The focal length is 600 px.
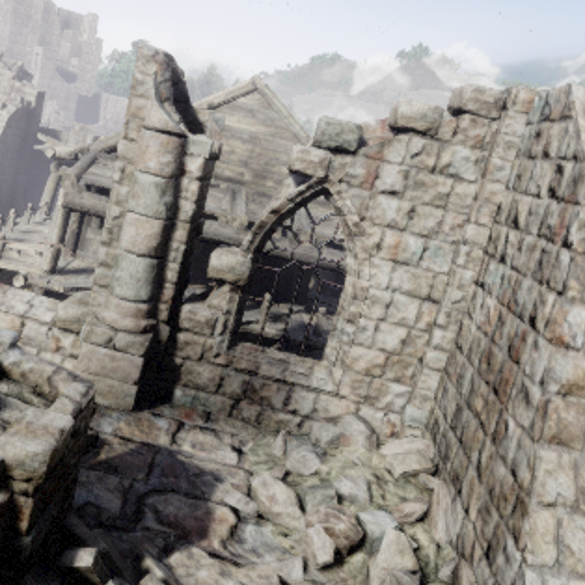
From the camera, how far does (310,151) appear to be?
29.4ft

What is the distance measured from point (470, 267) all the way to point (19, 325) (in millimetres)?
7243

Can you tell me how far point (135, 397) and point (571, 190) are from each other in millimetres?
6508

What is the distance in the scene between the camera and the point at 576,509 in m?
6.33

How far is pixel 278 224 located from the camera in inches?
376

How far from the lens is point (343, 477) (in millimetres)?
7990

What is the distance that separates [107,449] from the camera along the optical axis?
7940 millimetres

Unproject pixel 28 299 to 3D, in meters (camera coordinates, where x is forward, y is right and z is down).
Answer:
(9.91, -4.61, 0.11)

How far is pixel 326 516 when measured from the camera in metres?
7.06

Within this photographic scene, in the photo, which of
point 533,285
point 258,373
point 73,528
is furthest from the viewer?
point 258,373

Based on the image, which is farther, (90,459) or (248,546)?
(90,459)

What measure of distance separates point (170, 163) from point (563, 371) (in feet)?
18.5

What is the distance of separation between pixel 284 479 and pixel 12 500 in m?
4.45

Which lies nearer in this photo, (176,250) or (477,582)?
(477,582)

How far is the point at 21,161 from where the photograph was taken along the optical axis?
1228 inches

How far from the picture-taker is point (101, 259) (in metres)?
9.05

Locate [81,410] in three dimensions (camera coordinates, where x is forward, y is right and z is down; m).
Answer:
(5.23, -1.92, 1.06)

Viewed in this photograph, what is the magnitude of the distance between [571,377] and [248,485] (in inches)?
166

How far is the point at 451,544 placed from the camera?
7.70 m

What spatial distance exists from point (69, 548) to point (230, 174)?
13.3 m

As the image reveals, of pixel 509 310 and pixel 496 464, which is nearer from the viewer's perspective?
pixel 496 464

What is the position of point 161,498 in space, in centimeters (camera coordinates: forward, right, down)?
(730, -165, 253)

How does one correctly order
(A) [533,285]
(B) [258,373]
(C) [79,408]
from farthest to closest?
(B) [258,373] > (A) [533,285] > (C) [79,408]
